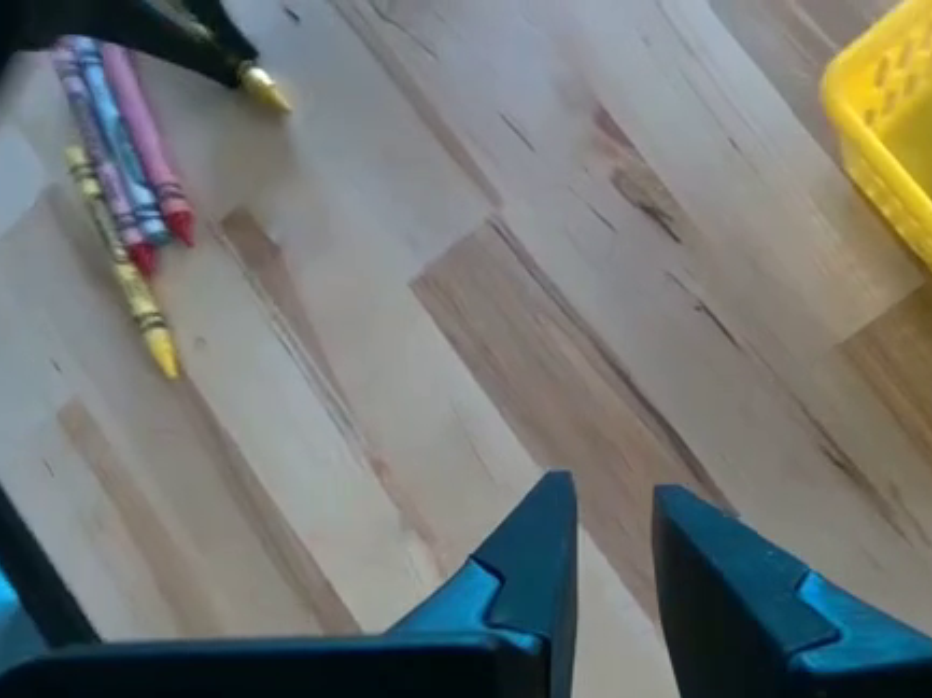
If the camera turned toward the yellow crayon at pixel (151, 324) and badly overshot, from which edge of the view would the yellow crayon leave, left or right?
Right
If something struck the yellow crayon on its right as seen in the photo, would the yellow crayon move toward the middle or the edge of the frame?
The edge
Relative to the yellow bin at pixel (918, 78), is steering to the left a move away from or toward it?
Away from
